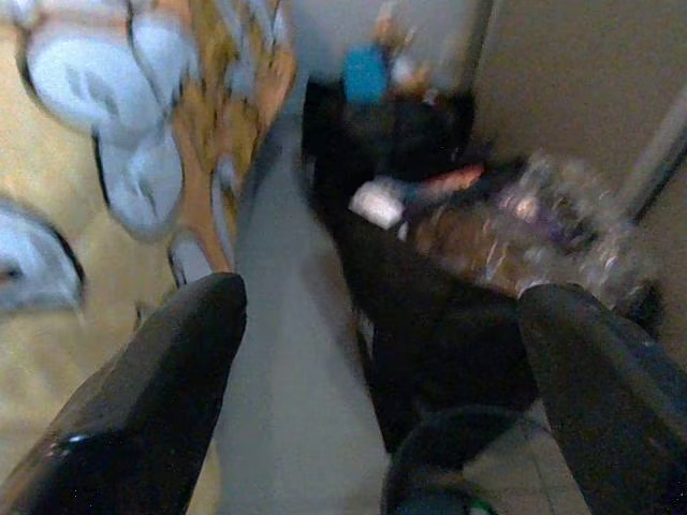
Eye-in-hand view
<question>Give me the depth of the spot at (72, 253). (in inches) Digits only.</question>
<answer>10.1</answer>
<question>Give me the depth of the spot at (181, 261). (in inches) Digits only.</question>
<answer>15.4</answer>
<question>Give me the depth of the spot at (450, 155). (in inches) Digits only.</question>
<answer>36.4</answer>
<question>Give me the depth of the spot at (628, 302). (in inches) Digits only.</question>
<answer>22.4</answer>
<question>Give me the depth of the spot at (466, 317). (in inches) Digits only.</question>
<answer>22.9</answer>
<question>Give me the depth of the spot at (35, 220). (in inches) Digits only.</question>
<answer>9.6</answer>
